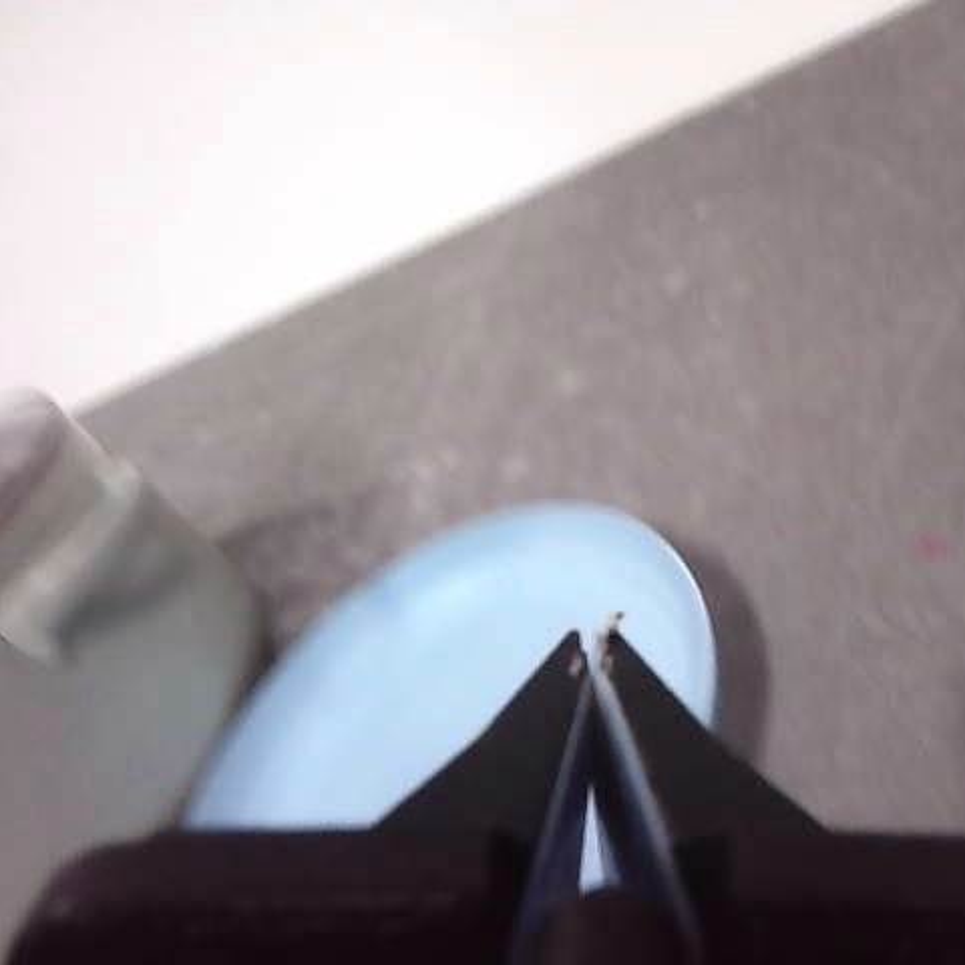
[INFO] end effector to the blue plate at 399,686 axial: 19 cm
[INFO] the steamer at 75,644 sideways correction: Left 17 cm
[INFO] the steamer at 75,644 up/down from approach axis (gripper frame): Down 8 cm
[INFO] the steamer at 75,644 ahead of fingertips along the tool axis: 14 cm
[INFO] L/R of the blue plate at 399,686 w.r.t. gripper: Left
